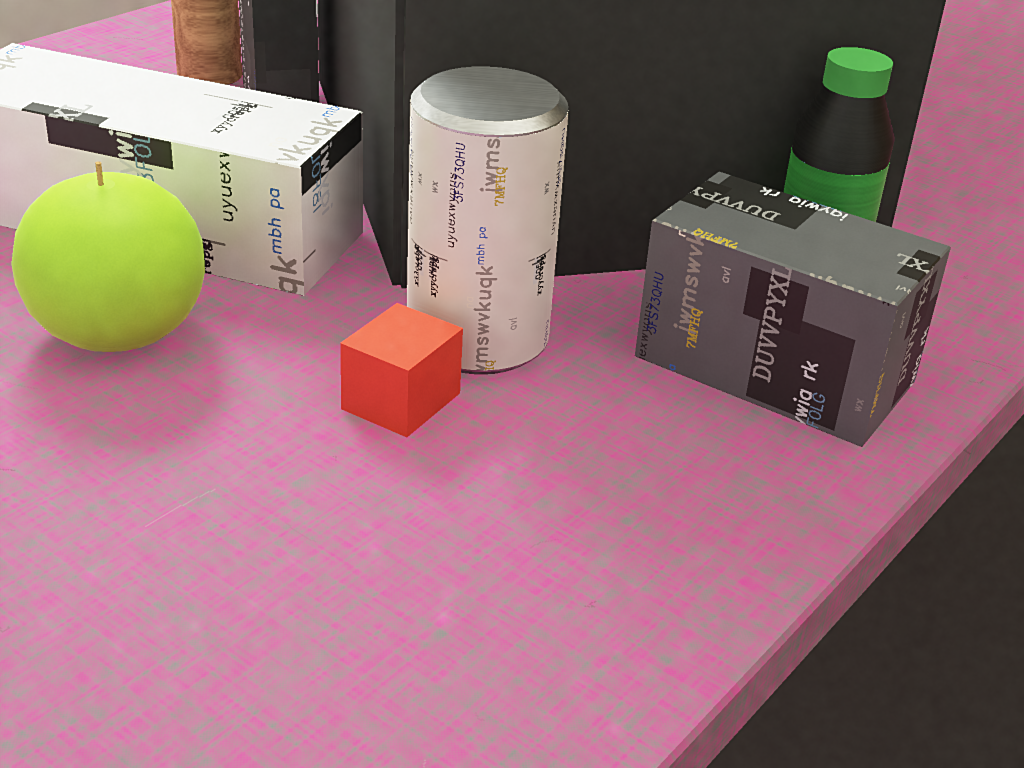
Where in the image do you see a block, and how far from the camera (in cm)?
(401,369), 56.2 cm

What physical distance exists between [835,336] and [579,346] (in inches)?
4.92

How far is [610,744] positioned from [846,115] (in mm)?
333

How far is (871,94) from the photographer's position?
0.64 m

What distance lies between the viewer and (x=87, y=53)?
0.90m

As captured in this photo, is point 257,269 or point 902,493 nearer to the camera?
point 902,493

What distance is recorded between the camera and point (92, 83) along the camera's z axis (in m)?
0.69

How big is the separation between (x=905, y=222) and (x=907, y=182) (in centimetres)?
5.3

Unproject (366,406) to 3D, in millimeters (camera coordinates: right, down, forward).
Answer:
(-61, 9, 584)

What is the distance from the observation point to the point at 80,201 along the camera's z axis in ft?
1.90

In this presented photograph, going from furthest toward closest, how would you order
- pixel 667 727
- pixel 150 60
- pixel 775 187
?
pixel 150 60
pixel 775 187
pixel 667 727

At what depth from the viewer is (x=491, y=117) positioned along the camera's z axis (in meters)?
0.56

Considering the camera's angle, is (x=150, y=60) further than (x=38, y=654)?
Yes

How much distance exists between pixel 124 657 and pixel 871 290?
319mm

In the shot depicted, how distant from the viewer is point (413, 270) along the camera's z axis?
1.995 feet

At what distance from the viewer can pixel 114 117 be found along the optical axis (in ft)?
2.17

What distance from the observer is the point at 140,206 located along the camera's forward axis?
0.58 meters

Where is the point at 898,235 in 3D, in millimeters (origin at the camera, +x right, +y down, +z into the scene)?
(168, -64, 601)
